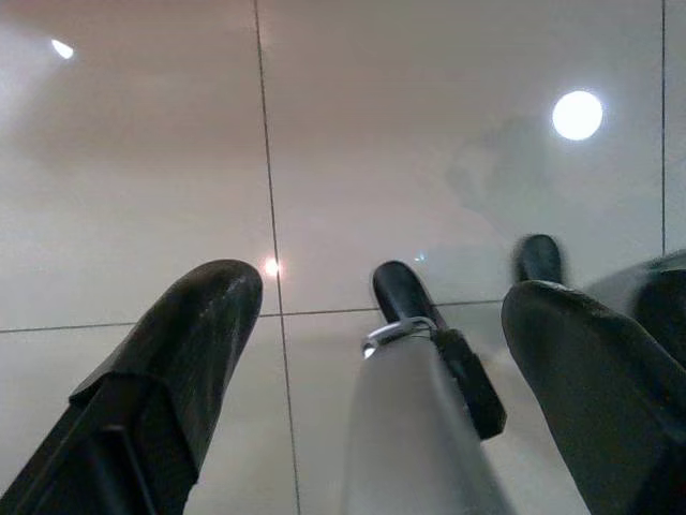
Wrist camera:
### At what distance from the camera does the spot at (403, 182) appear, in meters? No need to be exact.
0.63 meters

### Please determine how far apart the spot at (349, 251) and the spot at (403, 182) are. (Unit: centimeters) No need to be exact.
13 centimeters

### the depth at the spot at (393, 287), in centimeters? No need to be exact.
63 centimeters

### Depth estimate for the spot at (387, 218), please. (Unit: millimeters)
632 millimeters

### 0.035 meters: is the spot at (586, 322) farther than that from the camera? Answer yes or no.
Yes

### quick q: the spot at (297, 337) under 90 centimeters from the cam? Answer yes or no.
Yes

